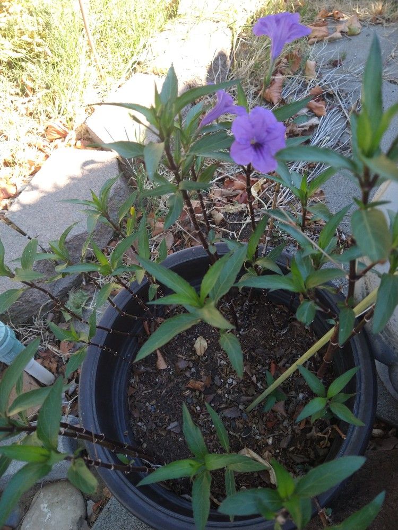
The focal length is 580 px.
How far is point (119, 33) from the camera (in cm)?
121.2
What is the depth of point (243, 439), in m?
0.667
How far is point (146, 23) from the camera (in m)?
1.227
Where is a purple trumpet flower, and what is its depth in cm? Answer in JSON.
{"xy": [257, 139], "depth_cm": 48.0}
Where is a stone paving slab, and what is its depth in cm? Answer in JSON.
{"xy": [121, 116], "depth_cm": 105.2}
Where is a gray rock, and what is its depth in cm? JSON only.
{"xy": [60, 214], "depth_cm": 94.3}
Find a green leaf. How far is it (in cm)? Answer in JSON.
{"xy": [373, 85], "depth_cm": 41.5}
